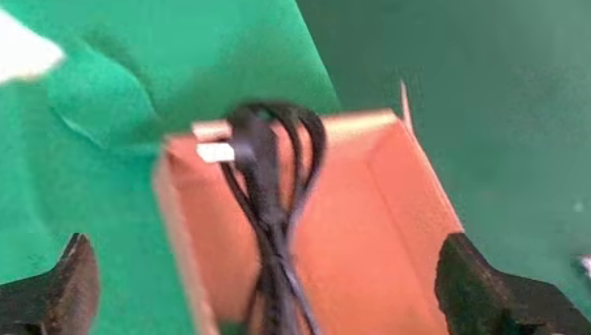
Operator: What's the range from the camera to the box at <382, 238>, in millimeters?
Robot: 428 millimeters
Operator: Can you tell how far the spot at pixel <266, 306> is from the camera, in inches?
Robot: 12.7 inches
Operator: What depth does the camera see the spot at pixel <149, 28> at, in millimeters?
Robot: 444 millimeters
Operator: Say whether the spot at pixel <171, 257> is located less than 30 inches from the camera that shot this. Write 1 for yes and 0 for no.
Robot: 1
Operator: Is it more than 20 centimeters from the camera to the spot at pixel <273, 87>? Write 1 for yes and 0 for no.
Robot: 1
